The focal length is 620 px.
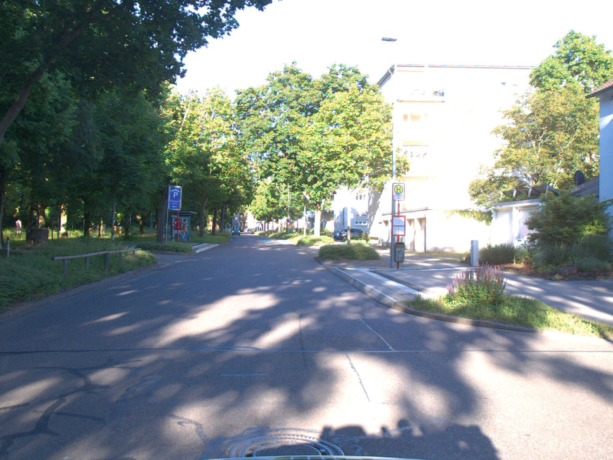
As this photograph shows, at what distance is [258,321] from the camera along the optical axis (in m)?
10.0

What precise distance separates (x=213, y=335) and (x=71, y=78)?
832cm

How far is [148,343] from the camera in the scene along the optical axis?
26.6 ft

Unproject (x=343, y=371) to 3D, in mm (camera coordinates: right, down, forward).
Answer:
(402, 1469, 6752)

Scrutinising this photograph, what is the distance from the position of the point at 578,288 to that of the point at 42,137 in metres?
15.9

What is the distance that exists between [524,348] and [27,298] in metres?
9.47

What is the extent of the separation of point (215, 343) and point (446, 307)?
16.1 feet

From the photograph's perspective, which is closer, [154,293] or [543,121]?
[154,293]

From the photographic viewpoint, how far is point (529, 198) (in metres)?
30.6

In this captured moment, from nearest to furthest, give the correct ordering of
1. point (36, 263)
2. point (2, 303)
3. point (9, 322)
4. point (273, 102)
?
1. point (9, 322)
2. point (2, 303)
3. point (36, 263)
4. point (273, 102)

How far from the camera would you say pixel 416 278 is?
57.4 ft

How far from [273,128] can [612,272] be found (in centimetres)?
3782

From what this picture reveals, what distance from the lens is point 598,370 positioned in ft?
22.9

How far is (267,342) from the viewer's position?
27.2ft

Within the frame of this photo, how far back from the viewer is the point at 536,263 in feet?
67.5

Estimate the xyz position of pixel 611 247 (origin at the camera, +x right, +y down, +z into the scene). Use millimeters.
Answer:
(11528, 638, 23726)

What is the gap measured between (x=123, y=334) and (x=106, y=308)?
3165 mm

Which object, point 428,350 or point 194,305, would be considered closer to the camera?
point 428,350

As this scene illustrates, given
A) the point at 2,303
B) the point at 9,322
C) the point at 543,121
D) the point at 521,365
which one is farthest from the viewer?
the point at 543,121

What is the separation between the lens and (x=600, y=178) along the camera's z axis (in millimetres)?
24295

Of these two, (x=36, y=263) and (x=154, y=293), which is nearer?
(x=154, y=293)

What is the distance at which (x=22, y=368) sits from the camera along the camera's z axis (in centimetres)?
670

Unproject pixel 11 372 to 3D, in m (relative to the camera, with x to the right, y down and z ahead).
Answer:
(-3.15, 1.45, 6.54)
